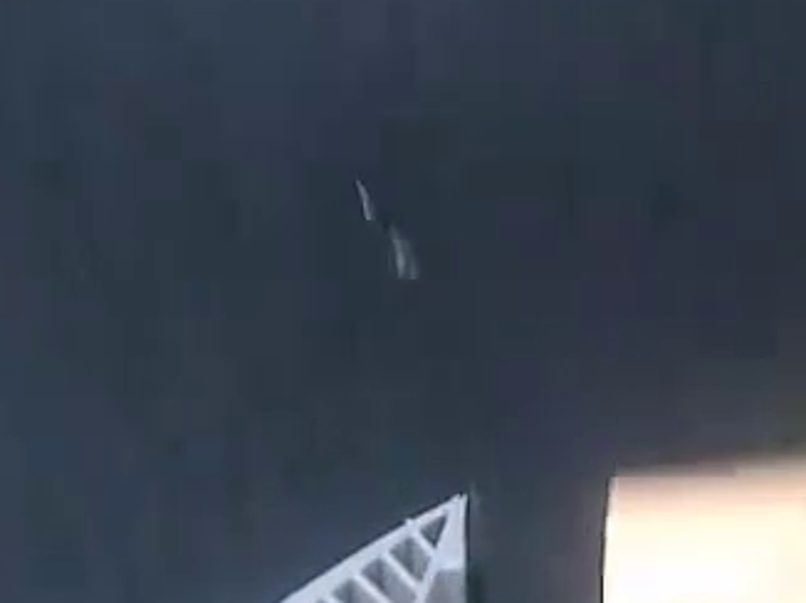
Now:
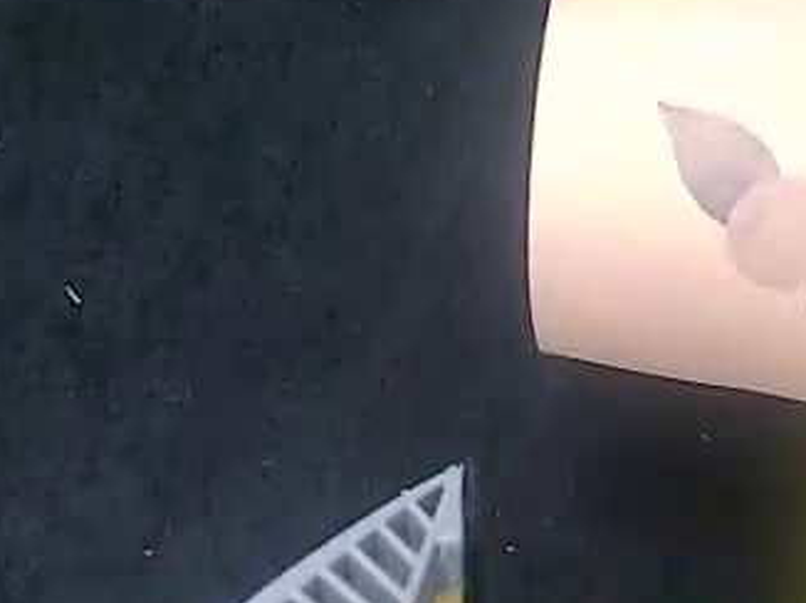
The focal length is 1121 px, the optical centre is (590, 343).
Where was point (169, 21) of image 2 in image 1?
[392, 433]
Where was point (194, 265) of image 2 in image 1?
hidden
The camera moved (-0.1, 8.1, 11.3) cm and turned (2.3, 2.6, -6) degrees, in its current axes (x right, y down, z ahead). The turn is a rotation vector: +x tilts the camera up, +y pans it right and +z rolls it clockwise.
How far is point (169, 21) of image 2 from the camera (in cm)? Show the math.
Match in image 1: (392, 433)
Lens distortion: small
Corrected for the turn = (392, 433) rotated by (-2.3, -2.6, 6) degrees = (327, 455)
Parallax in y = 455 − 21 = 434 px
Pixels from centre = 455 − 343 = 112 px
Depth = (focal length × move down − pixels from centre × move ahead) ÷ parallax = (1121 × 8.1 − 112 × 11.3) ÷ 434 = (9080.1 − 1265.6) ÷ 434 = 7814.5 ÷ 434 = 18.0 cm
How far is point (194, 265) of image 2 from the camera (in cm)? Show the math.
Match in image 1: hidden, so can't triangulate
Estimated depth ≈ 17.8 cm
